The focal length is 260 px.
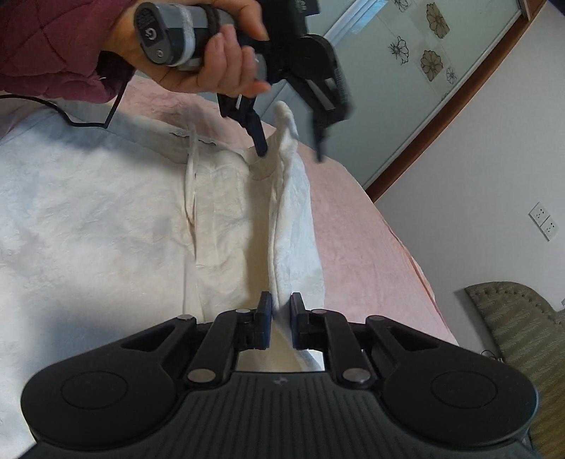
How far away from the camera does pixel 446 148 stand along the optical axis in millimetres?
1213

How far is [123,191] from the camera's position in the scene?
0.188 m

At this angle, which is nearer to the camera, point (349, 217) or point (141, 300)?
point (141, 300)

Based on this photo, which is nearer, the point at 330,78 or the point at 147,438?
the point at 147,438

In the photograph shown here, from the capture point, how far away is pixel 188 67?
0.179 metres

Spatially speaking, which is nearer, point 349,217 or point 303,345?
point 303,345

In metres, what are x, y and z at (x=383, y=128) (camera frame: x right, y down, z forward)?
(0.477, -0.545, 1.137)

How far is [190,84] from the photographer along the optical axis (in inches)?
7.63

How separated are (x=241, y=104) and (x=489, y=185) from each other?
4.370 ft

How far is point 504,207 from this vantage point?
3.132 feet

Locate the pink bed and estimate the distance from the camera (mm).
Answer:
[353, 230], 455 mm

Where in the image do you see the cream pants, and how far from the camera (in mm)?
[106,230], 161 mm

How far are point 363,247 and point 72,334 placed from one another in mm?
417

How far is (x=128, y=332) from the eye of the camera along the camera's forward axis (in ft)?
0.437

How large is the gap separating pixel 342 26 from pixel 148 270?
3.169ft

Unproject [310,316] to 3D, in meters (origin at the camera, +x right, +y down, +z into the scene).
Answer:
(0.010, 0.030, 0.101)

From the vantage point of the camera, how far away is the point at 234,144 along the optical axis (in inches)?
15.00

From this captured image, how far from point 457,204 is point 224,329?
1.418 metres

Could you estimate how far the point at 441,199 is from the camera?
47.99 inches
